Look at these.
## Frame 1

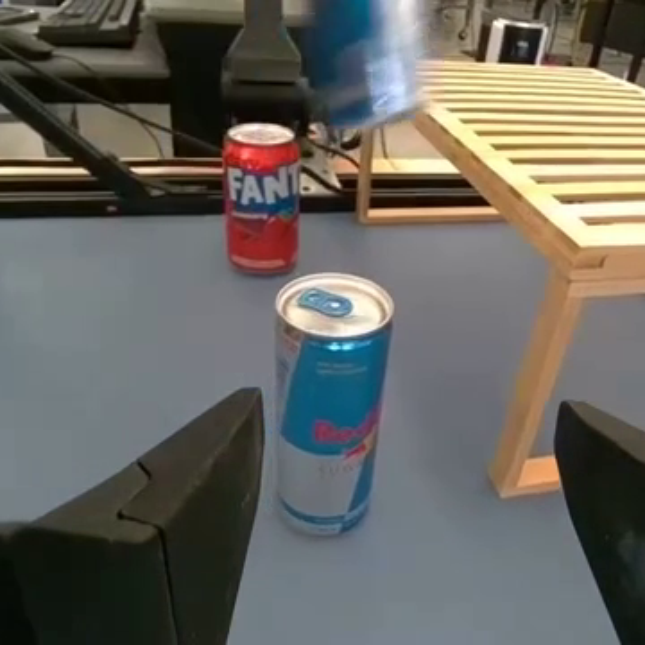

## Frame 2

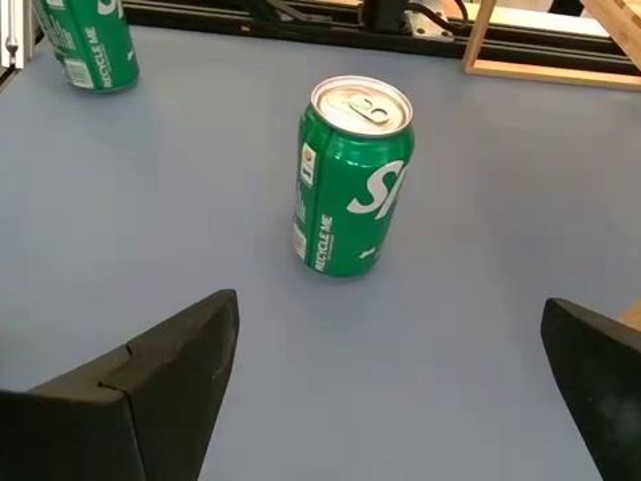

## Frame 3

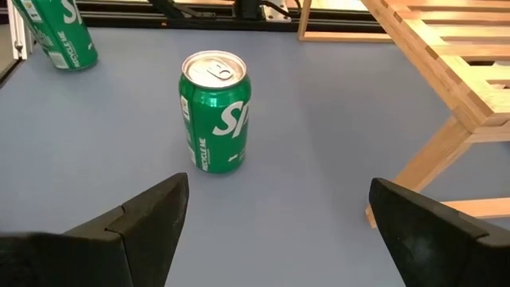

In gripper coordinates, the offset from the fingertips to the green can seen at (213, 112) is 0.05 m left, 0.00 m up and 0.12 m forward.
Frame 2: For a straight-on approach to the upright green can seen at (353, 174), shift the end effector 0.01 m left and 0.01 m up.
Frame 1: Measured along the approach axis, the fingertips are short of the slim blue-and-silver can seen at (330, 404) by 0.13 m.
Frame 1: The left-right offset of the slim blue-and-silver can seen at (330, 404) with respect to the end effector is 0.03 m left.
